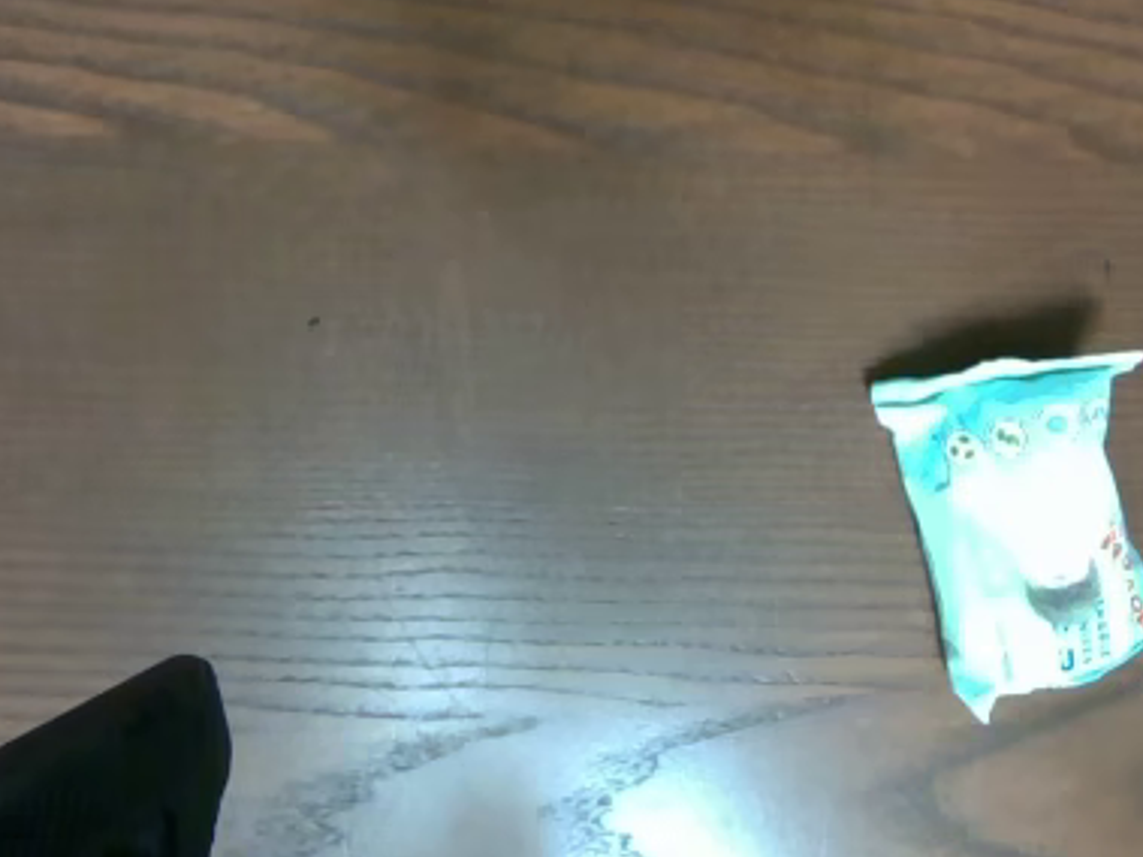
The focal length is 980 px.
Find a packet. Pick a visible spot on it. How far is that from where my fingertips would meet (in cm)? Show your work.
Where the fingertips would meet: at (679, 717), depth: about 9.5 cm
Packet: at (1048, 592), depth: about 31.9 cm
Ahead = object depth - fingertip depth = 31.9 - 9.5 = 22.4 cm
Right of the fingertips: about 11.8 cm
Down from the fingertips: about 3.9 cm
Straight-line distance = sqrt(ahead^2 + right^2 + down^2) = sqrt(22.4^2 + 11.8^2 + 3.9^2) = 25.6 cm
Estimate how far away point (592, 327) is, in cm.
31.2
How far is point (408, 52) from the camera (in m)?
0.299
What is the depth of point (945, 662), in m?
0.338
